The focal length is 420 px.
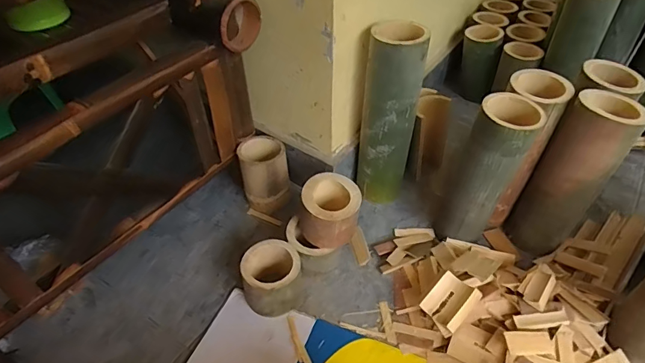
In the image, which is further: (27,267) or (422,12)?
(422,12)

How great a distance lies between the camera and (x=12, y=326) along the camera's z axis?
0.56 m

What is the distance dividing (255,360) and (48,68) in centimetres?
48.0

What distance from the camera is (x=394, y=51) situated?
2.096ft

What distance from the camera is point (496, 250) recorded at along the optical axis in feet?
2.38

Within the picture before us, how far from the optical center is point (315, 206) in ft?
2.06

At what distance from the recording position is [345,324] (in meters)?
0.65

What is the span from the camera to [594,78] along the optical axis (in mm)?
645

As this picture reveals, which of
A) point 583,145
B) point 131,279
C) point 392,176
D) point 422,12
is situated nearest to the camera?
point 583,145

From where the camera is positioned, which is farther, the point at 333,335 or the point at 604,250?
the point at 604,250

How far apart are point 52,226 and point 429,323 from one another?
632 mm

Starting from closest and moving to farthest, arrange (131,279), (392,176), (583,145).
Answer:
(583,145)
(131,279)
(392,176)

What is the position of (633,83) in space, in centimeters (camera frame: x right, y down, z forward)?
(47.2, -14.9, 64.5)

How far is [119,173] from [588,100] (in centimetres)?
67.8

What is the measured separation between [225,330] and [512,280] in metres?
0.45

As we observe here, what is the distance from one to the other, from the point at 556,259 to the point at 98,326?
74.9cm

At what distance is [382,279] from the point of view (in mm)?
710

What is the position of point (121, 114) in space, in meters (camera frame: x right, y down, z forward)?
(-0.269, -0.090, 0.569)

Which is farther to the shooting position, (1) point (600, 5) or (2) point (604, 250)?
(1) point (600, 5)

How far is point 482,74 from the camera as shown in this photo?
1.03 meters

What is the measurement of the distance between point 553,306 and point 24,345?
776mm

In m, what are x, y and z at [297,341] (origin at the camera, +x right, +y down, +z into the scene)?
(-0.037, 0.237, 0.627)

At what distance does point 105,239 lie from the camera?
0.64 meters
